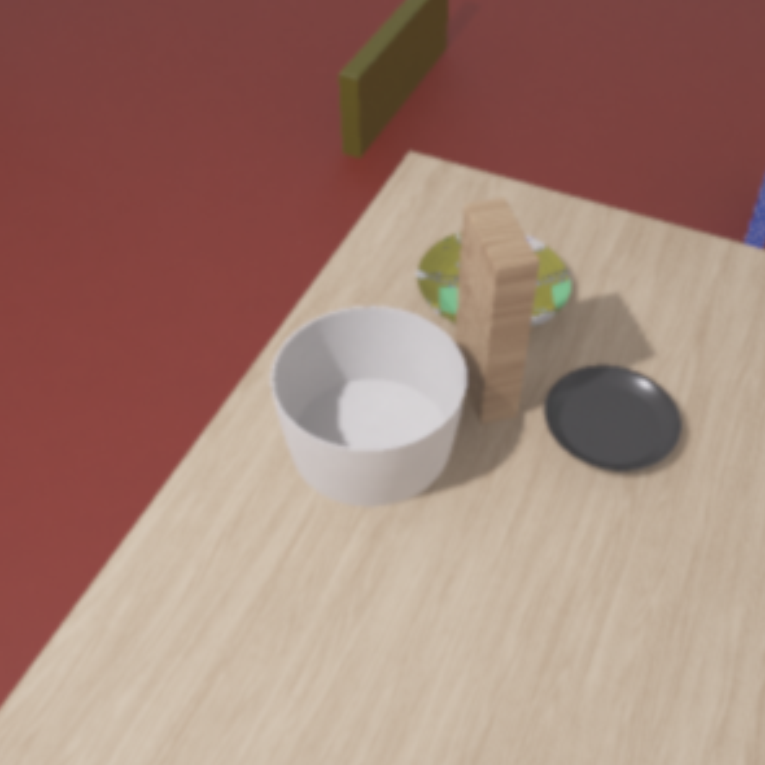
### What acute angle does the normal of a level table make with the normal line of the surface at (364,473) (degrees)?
~84 deg

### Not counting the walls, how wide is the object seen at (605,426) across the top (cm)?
~14 cm

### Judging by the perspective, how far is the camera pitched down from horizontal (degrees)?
~48 deg

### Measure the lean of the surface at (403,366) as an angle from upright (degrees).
~7 deg

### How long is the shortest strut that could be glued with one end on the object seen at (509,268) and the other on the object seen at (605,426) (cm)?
~3 cm

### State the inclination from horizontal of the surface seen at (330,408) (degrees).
~1 deg

